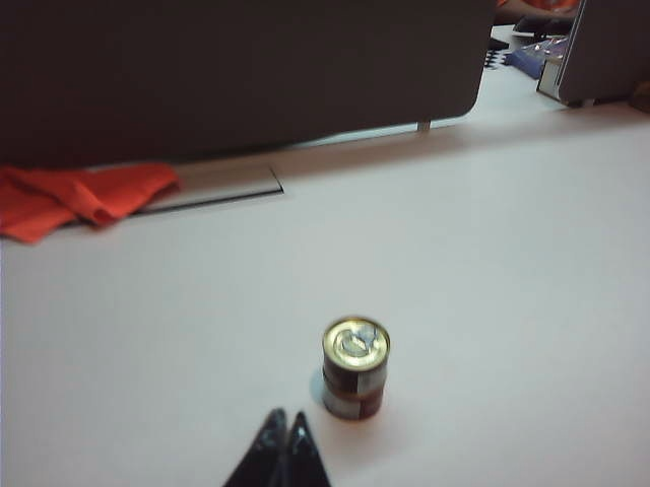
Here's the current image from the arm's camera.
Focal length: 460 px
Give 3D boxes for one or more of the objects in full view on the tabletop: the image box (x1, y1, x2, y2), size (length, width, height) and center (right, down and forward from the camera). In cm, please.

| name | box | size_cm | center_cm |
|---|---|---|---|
| small tin can | [323, 317, 390, 419] | [5.3, 5.2, 7.1] | [2.5, 10.9, 38.7] |

